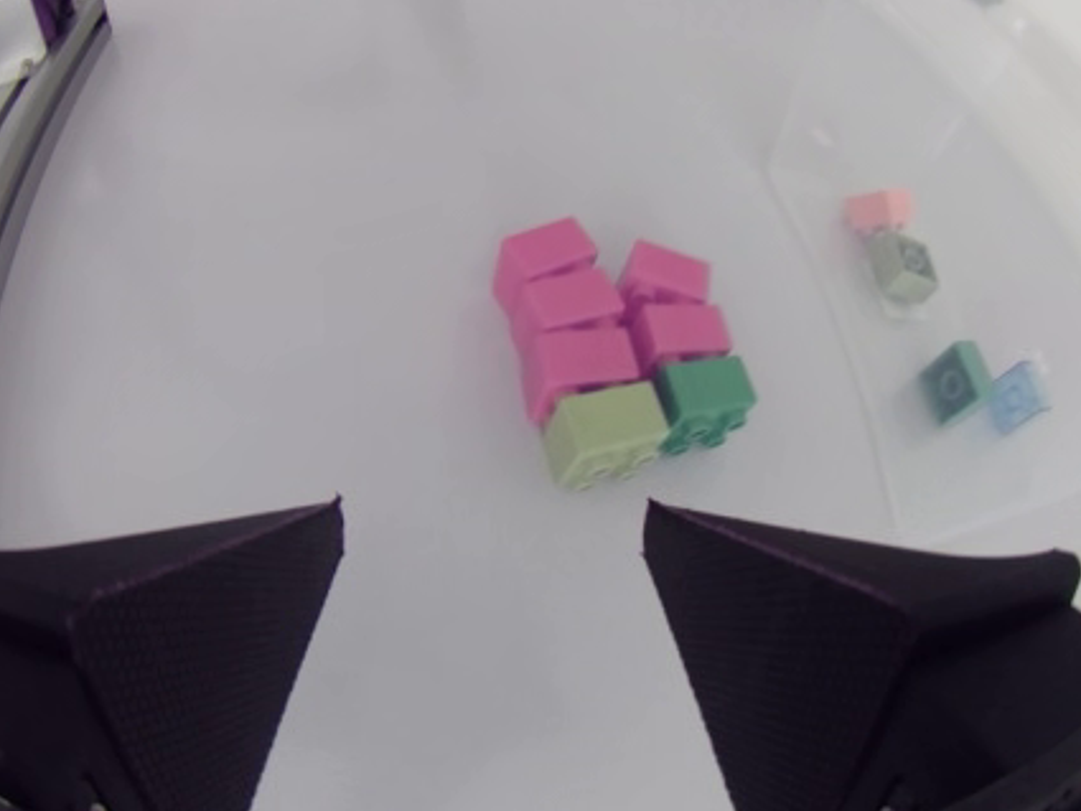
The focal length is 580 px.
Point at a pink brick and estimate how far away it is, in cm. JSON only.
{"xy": [578, 359], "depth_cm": 18.5}
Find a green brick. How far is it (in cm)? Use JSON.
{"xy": [708, 395], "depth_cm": 18.5}
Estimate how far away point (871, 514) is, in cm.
20.3
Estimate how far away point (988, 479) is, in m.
0.220
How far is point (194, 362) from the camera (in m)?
0.200
